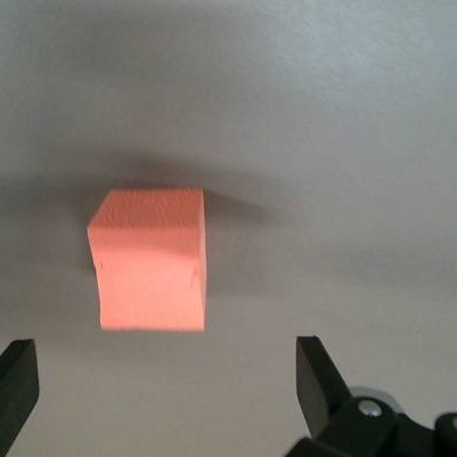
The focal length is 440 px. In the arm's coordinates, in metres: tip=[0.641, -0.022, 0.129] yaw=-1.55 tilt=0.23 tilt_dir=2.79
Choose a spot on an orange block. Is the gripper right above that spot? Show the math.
Orange block: at (146, 231)
Going straight down, the gripper lands at: (185, 254)
Gap right in the picture ≈ -0.021 m
Gap up in the picture ≈ 0.011 m
Picture right, in the arm's axes = (cos(yaw), sin(yaw)) = (cos(-1.55), sin(-1.55)) = (0.021, -1.000)
Picture up, in the arm's axes = (-sin(yaw), cos(yaw)) = (1.000, 0.021)
Move = gap right · picture right + gap up · picture up = -0.021 · (0.021, -1.000) + 0.011 · (1.000, 0.021) = (0.011, 0.021) m
Goal = tip + move = (0.641, -0.022) + (0.011, 0.021) = (0.652, -0.001) m
Length of the move = √(0.011² + 0.021²) = 0.024 m
Lined up (within 0.02 m)? 0.024 ≥ 0.02, so no
